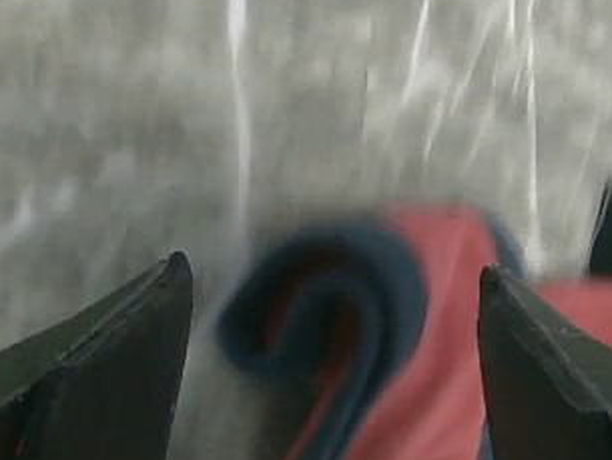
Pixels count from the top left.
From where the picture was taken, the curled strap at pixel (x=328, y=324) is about 19.2 cm away.
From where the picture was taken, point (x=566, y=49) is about 26.6 cm away.
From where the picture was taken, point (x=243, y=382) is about 21.5 cm away.
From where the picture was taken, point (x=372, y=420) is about 21.0 cm away.
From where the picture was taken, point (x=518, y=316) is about 11.4 cm away.
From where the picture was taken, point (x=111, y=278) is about 19.4 cm away.
